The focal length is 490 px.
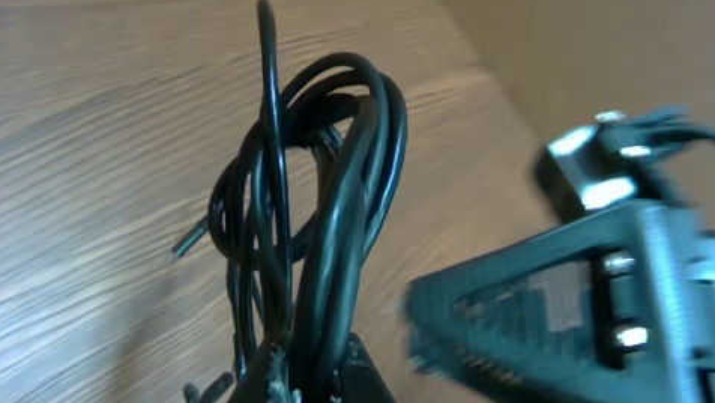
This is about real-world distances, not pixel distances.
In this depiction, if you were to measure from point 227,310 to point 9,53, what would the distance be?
28.2 centimetres

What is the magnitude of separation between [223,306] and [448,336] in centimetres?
29.6

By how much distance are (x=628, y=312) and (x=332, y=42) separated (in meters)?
0.546

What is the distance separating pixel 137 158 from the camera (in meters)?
0.412

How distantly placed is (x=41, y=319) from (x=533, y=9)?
2.449ft

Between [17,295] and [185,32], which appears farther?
[185,32]

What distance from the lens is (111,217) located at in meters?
0.382

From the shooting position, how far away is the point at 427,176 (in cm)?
63.0

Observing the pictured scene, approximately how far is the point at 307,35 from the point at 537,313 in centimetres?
52.2

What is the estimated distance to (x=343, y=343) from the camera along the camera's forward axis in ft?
0.290

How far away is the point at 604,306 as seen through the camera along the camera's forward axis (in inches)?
5.89

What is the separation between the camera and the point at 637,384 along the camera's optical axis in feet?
0.449

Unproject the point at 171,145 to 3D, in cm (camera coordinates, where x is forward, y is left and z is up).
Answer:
(43.6, 17.1, 5.2)

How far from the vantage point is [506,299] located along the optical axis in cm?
15.7

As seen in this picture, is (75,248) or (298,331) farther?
(75,248)

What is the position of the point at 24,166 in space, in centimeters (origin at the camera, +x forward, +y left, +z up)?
(35.6, 25.7, 2.7)

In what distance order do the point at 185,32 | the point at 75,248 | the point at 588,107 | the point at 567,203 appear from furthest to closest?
the point at 588,107 > the point at 185,32 > the point at 75,248 > the point at 567,203

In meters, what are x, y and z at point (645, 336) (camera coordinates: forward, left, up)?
(0.141, -0.079, -0.037)

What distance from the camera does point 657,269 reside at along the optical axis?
0.476 ft

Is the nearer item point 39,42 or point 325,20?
point 39,42

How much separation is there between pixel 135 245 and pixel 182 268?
42 millimetres

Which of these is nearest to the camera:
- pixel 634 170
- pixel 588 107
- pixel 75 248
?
pixel 634 170

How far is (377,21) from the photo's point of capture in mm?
701
